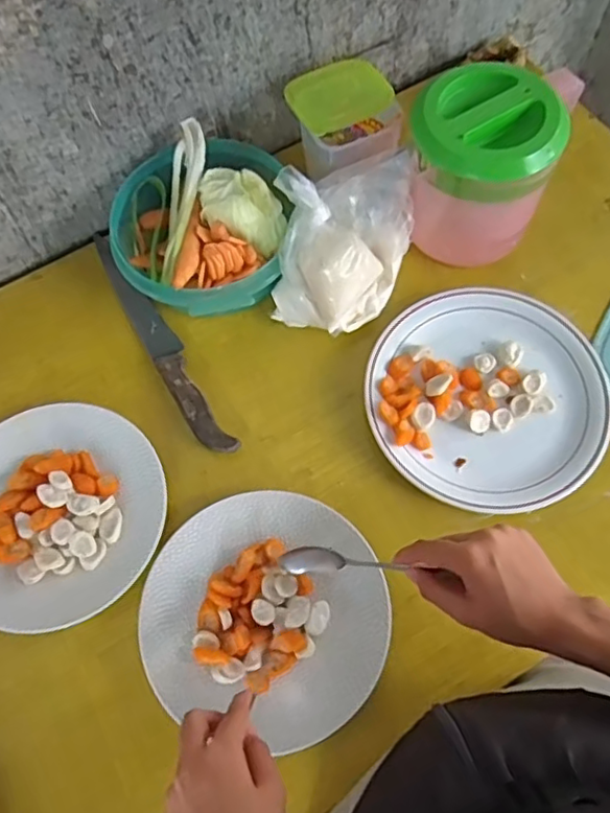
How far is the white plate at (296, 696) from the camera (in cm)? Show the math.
Opposite edges: (271, 489), (272, 754)
Actual span ~ 22.0 cm
Apparent span = sqrt((272 - 271)**2 + (754 - 489)**2) = 265 px
Focal length ~ 640 px
Depth = focal length * actual span / apparent span = 640 * 22.0 / 265 = 53.1 cm
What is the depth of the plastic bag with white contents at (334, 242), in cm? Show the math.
Opposite edges: (348, 165), (348, 332)
Actual span ~ 16.1 cm
Apparent span = 332 - 165 = 167 px
Depth = focal length * actual span / apparent span = 640 * 16.1 / 167 = 61.7 cm
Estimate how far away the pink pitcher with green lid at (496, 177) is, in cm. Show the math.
Opposite edges: (491, 62), (491, 263)
Actual span ~ 19.9 cm
Apparent span = 263 - 62 = 201 px
Depth = focal length * actual span / apparent span = 640 * 19.9 / 201 = 63.4 cm
